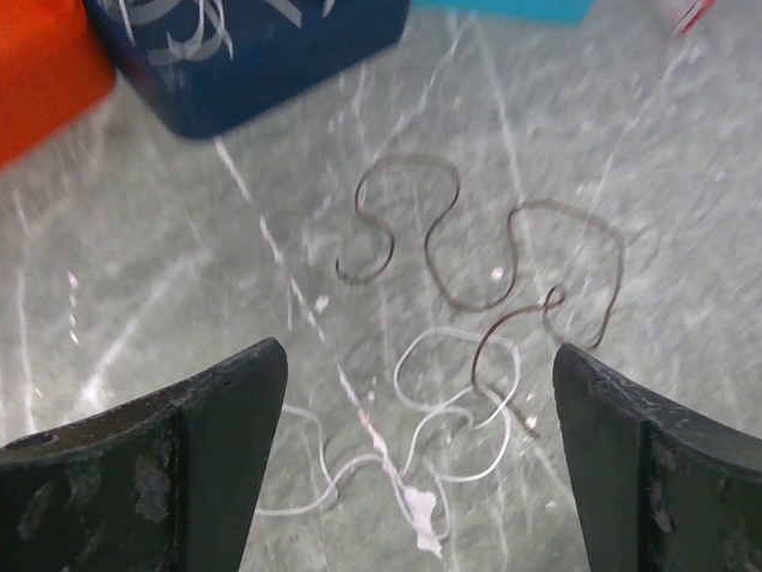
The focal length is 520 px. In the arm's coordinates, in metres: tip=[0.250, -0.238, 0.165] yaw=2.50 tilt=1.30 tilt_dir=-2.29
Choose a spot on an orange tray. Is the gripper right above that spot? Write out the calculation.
Orange tray: at (25, 70)
Going straight down, the gripper lands at: (358, 422)
Error right in the image ≈ -0.180 m
Error up in the image ≈ 0.152 m
Image right, in the arm's axes = (cos(yaw), sin(yaw)) = (cos(2.50), sin(2.50)) = (-0.801, 0.598)
Image up, in the arm's axes = (-sin(yaw), cos(yaw)) = (-0.598, -0.801)
Move = error right × image right + error up × image up = -0.180 × (-0.801, 0.598) + 0.152 × (-0.598, -0.801) = (0.053, -0.229) m
Target = tip + move = (0.250, -0.238) + (0.053, -0.229) = (0.303, -0.467) m
Length of the move = √(0.053² + (-0.229)²) = 0.235 m
Lined up (within 0.02 m)? 0.235 ≥ 0.02, so no
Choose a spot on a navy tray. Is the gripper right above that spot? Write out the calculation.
Navy tray: at (270, 47)
Going straight down, the gripper lands at: (358, 422)
Error right in the image ≈ -0.068 m
Error up in the image ≈ 0.189 m
Image right, in the arm's axes = (cos(yaw), sin(yaw)) = (cos(2.50), sin(2.50)) = (-0.801, 0.598)
Image up, in the arm's axes = (-sin(yaw), cos(yaw)) = (-0.598, -0.801)
Move = error right × image right + error up × image up = -0.068 × (-0.801, 0.598) + 0.189 × (-0.598, -0.801) = (-0.059, -0.192) m
Target = tip + move = (0.250, -0.238) + (-0.059, -0.192) = (0.191, -0.430) m
Length of the move = √((-0.059)² + (-0.192)²) = 0.201 m
Lined up (within 0.02 m)? 0.201 ≥ 0.02, so no
